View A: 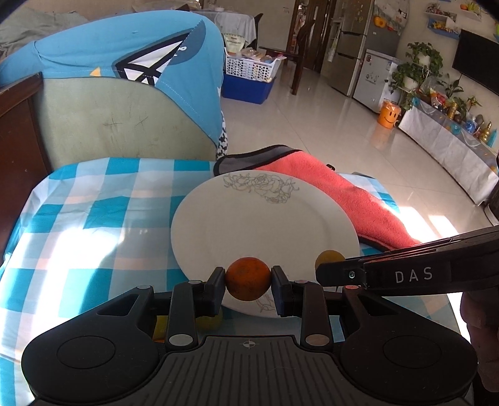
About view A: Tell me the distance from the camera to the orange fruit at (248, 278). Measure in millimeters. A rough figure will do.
That's 129 mm.
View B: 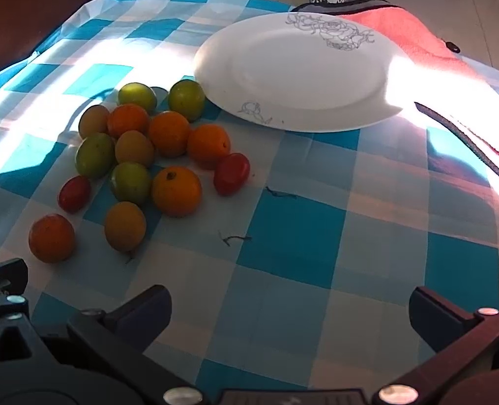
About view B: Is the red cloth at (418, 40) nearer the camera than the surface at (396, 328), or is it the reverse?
Pretty sure it's the surface at (396, 328).
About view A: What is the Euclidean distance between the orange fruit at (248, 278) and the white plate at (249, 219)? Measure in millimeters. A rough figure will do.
About 139 mm.
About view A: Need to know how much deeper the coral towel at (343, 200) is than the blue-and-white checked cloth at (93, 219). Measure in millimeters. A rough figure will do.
Approximately 49 mm.
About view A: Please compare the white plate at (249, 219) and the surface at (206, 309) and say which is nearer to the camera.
I'd say the surface at (206, 309).
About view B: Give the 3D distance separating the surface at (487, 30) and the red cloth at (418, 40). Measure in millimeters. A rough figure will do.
They're about 1231 mm apart.
